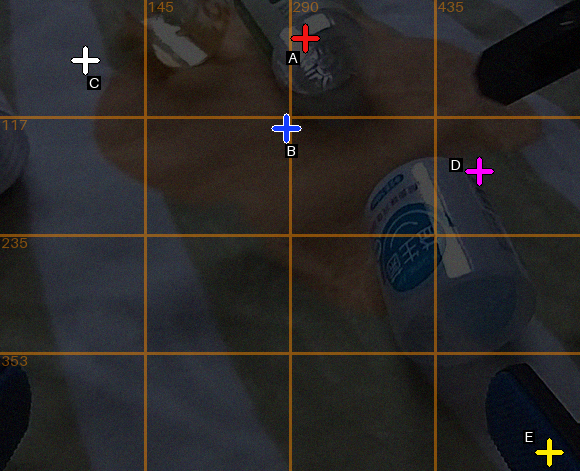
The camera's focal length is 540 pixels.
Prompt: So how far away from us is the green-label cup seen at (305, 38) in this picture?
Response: Roughly 12.8 inches

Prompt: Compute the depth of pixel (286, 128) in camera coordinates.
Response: Roughly 12.9 inches

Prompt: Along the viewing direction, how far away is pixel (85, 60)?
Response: Roughly 14.0 inches

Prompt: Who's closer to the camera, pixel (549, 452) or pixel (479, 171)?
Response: Pixel (549, 452)

